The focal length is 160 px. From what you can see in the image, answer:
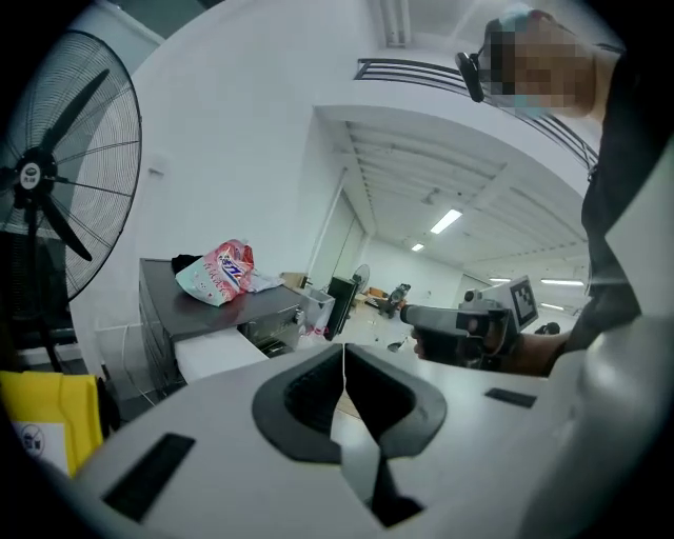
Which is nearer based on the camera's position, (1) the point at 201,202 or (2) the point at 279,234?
(1) the point at 201,202

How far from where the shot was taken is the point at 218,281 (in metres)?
0.403

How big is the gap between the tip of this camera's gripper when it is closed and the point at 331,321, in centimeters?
256.2

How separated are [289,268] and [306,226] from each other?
0.582m

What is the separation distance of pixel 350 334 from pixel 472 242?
144.17 inches

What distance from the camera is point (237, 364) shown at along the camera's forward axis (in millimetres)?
289

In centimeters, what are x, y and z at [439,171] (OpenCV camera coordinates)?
(132.9, -129.9, 171.0)

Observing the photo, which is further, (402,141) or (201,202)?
(402,141)

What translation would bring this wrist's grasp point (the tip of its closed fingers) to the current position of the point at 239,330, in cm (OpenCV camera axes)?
(-29.7, 12.5, 28.8)

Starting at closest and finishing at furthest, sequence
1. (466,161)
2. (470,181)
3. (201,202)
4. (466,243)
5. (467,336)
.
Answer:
(467,336) → (201,202) → (466,161) → (470,181) → (466,243)

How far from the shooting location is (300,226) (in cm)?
183.6

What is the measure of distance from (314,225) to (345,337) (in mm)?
2201

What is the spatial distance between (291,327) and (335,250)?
314.3cm

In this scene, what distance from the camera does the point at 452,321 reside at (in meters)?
0.145

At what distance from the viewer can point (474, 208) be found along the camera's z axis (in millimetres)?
1981

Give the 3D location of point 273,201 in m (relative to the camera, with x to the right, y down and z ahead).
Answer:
(-0.584, -0.591, 1.278)

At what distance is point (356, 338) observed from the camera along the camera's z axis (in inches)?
122.05

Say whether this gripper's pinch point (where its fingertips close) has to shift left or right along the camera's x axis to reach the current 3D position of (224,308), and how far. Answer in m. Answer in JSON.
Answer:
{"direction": "left", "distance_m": 0.346}

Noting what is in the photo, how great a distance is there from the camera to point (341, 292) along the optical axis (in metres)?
2.579

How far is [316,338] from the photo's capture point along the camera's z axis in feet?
5.079

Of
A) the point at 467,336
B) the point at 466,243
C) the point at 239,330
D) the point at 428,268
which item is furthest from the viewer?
the point at 428,268

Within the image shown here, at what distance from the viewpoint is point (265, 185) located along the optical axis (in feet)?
3.713

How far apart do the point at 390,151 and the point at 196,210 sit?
7.218 feet

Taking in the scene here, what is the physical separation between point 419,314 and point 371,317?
4.754 meters

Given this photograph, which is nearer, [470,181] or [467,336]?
[467,336]

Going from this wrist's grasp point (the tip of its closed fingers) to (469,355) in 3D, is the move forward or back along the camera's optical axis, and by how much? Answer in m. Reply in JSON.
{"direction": "forward", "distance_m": 0.038}

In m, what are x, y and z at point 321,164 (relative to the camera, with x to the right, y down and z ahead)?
(-0.215, -1.249, 1.702)
